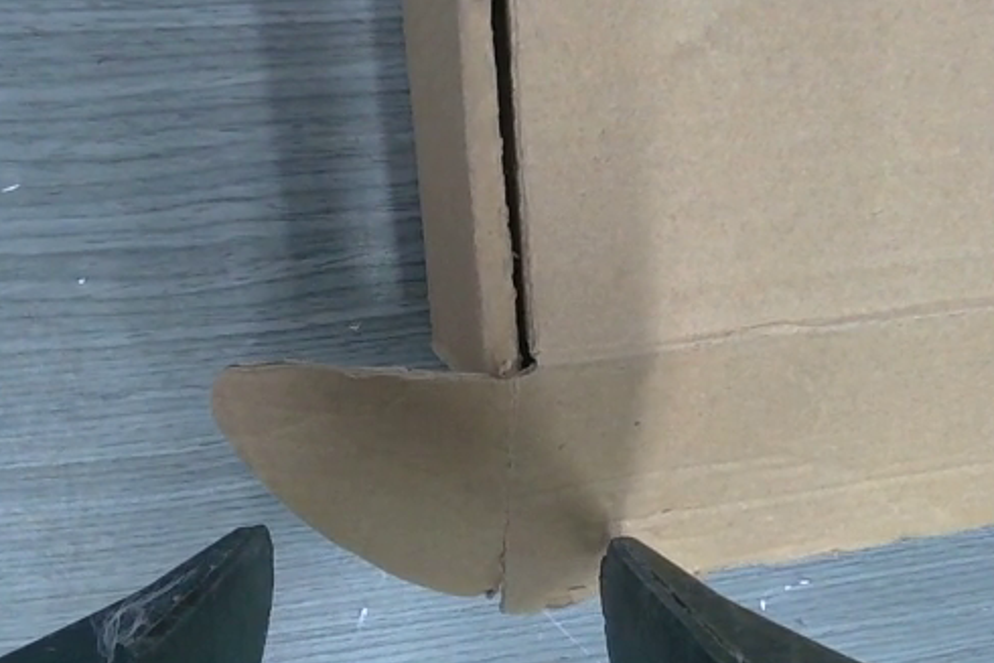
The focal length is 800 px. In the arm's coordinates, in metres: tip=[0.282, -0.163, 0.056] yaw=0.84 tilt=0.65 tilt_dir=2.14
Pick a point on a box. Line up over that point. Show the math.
Box: at (757, 211)
Where the gripper would land: (429, 540)
Gap right in the picture ≈ 0.047 m
Gap up in the picture ≈ 0.060 m
Picture right, in the arm's axes = (cos(yaw), sin(yaw)) = (cos(0.84), sin(0.84)) = (0.667, 0.745)
Picture up, in the arm's axes = (-sin(yaw), cos(yaw)) = (-0.745, 0.667)
Move = gap right × picture right + gap up × picture up = 0.047 × (0.667, 0.745) + 0.060 × (-0.745, 0.667) = (-0.013, 0.075) m
Target = tip + move = (0.282, -0.163) + (-0.013, 0.075) = (0.269, -0.088) m
Length of the move = √((-0.013)² + 0.075²) = 0.076 m
Lined up to begin with (within 0.02 m)? 0.076 ≥ 0.02, so no
